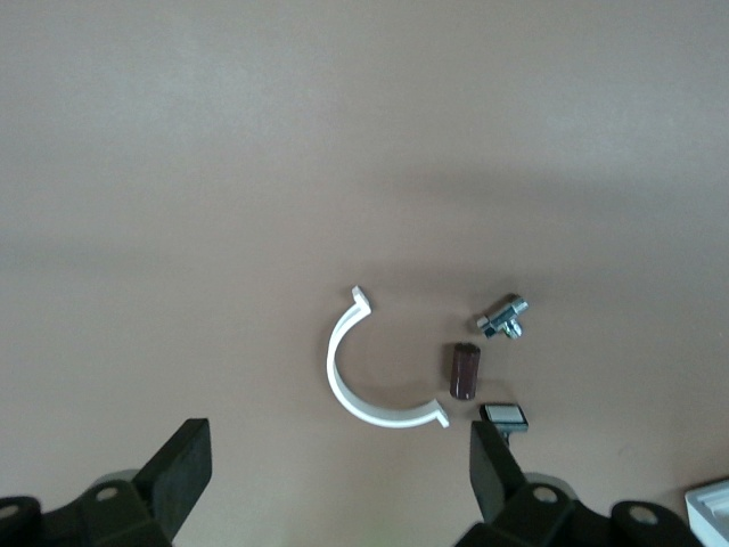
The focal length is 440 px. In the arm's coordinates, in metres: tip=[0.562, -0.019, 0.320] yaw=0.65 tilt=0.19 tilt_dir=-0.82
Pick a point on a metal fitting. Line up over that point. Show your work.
Metal fitting: at (505, 319)
Going straight down, the gripper lands at: (352, 254)
Offset right in the image ≈ 0.167 m
Offset up in the image ≈ -0.074 m
Image right, in the arm's axes = (cos(yaw), sin(yaw)) = (cos(0.65), sin(0.65)) = (0.796, 0.605)
Image up, in the arm's axes = (-sin(yaw), cos(yaw)) = (-0.605, 0.796)
Move = offset right · image right + offset up · image up = 0.167 · (0.796, 0.605) + (-0.074) · (-0.605, 0.796) = (0.178, 0.042) m
Goal = tip + move = (0.562, -0.019) + (0.178, 0.042) = (0.740, 0.023) m
Length of the move = √(0.178² + 0.042²) = 0.183 m
Lined up before the move (within 0.02 m)? 0.183 ≥ 0.02, so no
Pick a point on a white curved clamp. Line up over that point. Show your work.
White curved clamp: at (431, 410)
Going straight down, the gripper lands at: (352, 254)
Offset right in the image ≈ 0.089 m
Offset up in the image ≈ -0.189 m
Image right, in the arm's axes = (cos(yaw), sin(yaw)) = (cos(0.65), sin(0.65)) = (0.796, 0.605)
Image up, in the arm's axes = (-sin(yaw), cos(yaw)) = (-0.605, 0.796)
Move = offset right · image right + offset up · image up = 0.089 · (0.796, 0.605) + (-0.189) · (-0.605, 0.796) = (0.185, -0.097) m
Goal = tip + move = (0.562, -0.019) + (0.185, -0.097) = (0.747, -0.116) m
Length of the move = √(0.185² + (-0.097)²) = 0.209 m
Lined up before the move (within 0.02 m)? 0.209 ≥ 0.02, so no
